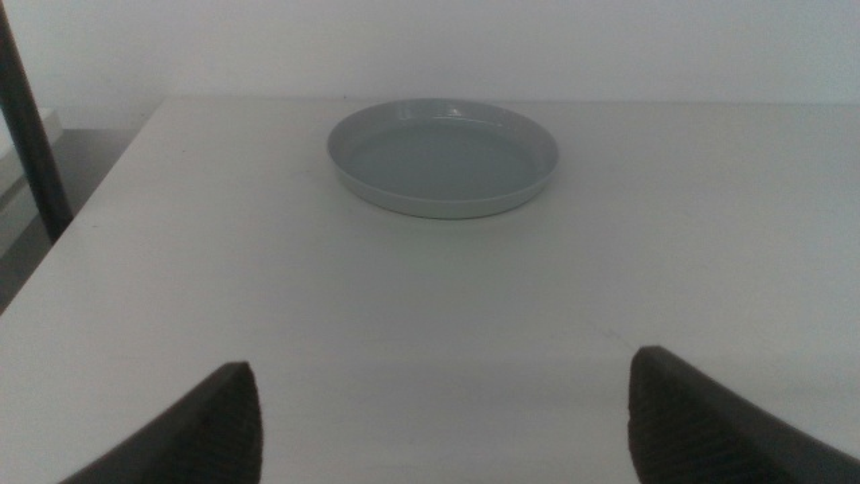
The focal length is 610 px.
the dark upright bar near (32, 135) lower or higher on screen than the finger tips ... higher
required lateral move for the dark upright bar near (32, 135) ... left
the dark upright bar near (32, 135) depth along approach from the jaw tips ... 28 centimetres
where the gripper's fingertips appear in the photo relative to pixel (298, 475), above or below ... above
